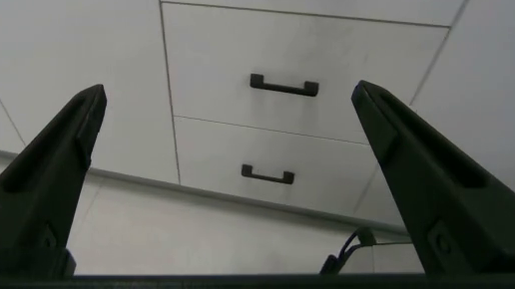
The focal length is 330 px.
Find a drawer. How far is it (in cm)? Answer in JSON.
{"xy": [231, 44], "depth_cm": 46.2}
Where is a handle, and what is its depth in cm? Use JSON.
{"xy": [246, 169], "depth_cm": 62.1}
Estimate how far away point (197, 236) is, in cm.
74.0
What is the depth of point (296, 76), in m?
0.47
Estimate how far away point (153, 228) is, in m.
0.76
